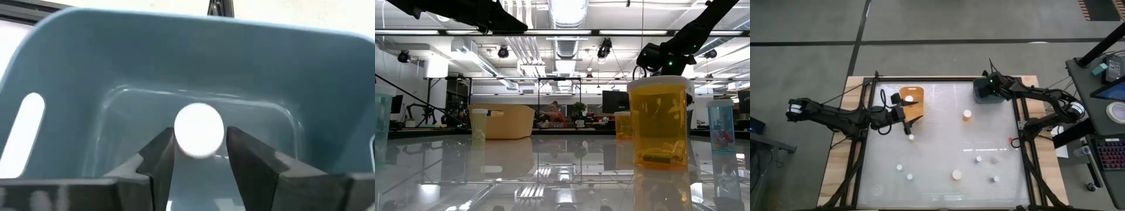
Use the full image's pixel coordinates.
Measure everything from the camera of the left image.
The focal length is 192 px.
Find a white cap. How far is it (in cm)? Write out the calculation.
Location: (199, 130)
Edges: (195, 103), (203, 158)
Apparent span = √((203 − 195)² + (158 − 103)²) = 56 px
True span ≈ 3.0 cm
Distance = focal length × true span ÷ apparent span = 192 × 3.0 ÷ 56 = 10.3 cm
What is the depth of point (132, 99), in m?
0.17
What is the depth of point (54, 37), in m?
0.11
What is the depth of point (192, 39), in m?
0.12
